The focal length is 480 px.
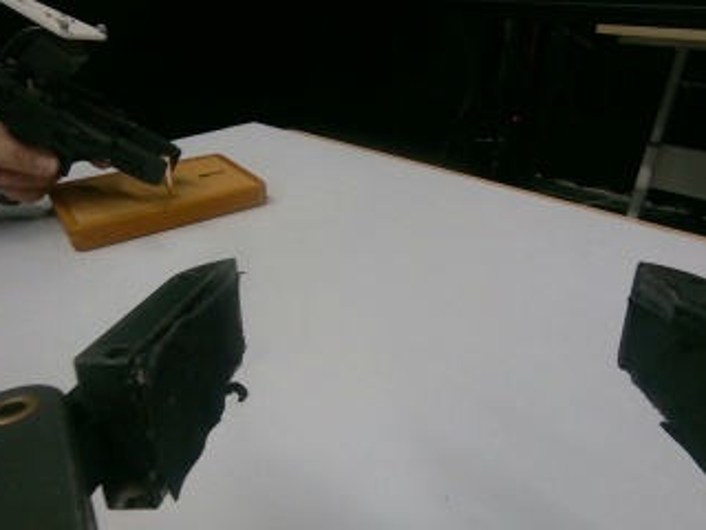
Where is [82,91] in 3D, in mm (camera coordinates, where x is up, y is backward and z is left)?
(143, -408, 222)

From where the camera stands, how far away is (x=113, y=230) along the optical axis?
40.4 centimetres

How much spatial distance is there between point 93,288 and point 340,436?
224 mm

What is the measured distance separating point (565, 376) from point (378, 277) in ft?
0.492

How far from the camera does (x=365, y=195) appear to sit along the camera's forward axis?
50.1cm

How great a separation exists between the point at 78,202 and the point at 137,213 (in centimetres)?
6.7

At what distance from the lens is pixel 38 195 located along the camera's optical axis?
42.6 cm

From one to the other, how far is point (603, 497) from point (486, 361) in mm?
94

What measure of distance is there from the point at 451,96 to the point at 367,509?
1.470 meters

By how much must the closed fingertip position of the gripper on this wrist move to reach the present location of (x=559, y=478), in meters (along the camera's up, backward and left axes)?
(-0.089, -0.097, -0.076)

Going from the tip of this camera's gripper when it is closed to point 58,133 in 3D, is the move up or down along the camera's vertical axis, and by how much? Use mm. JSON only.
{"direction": "up", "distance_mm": 107}

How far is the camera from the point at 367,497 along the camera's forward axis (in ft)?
0.669

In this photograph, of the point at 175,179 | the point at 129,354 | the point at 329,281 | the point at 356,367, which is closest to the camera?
the point at 129,354

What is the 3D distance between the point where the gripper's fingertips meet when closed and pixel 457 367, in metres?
0.175

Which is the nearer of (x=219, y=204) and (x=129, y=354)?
(x=129, y=354)

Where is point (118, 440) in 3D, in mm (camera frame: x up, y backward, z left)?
(-23, -65, 31)

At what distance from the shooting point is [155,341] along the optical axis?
0.069 m

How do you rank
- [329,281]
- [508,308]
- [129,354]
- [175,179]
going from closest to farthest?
1. [129,354]
2. [508,308]
3. [329,281]
4. [175,179]

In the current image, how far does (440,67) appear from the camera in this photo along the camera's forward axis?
1.462 meters

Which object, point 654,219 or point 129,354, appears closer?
point 129,354

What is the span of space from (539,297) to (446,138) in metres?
1.320

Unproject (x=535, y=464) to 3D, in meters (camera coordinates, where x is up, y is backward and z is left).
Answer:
(-0.092, -0.215, -0.084)

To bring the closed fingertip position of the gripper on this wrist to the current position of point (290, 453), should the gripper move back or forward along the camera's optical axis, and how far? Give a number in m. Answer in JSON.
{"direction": "forward", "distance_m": 0.113}

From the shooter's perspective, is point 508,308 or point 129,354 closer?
point 129,354

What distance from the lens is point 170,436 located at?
0.071 meters

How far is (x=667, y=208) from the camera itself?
162.5 cm

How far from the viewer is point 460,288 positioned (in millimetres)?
344
